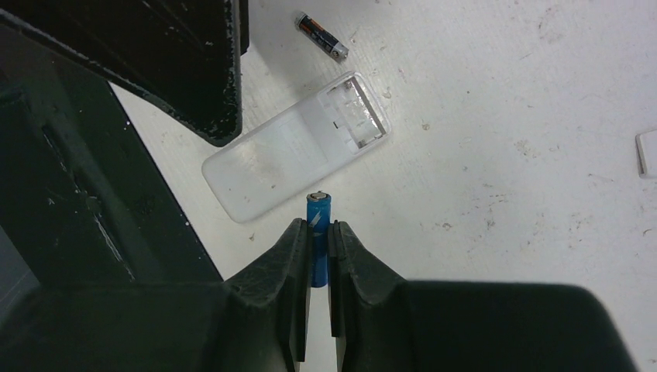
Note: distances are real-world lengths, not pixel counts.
Query: From the spot at (37, 198), how far is the spot at (118, 169)? Round it.
Result: It's about 7 cm.
Query: What's the camera depth reading for the spot at (118, 169)? Round it.
Result: About 25 cm.
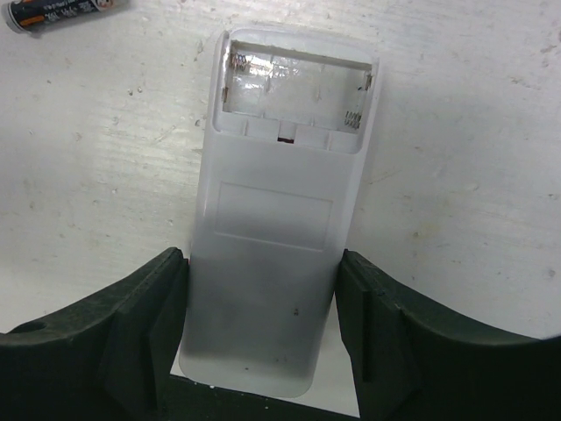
Query: From the spot at (258, 132), how far is the spot at (367, 170)? Round it.
Result: It's about 5 cm.
Query: What's the camera depth reading for the spot at (60, 265)? Round it.
Result: About 17 cm.
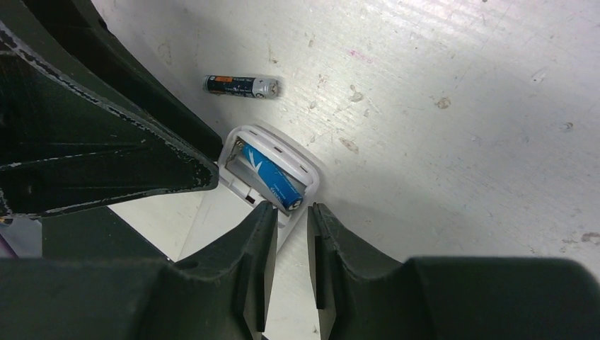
Query: From the spot at (44, 110), how far is the spot at (567, 61)? Round it.
Result: It's about 19 cm.
Query: What's the camera depth reading for the spot at (433, 253)? Round it.
Result: About 15 cm.
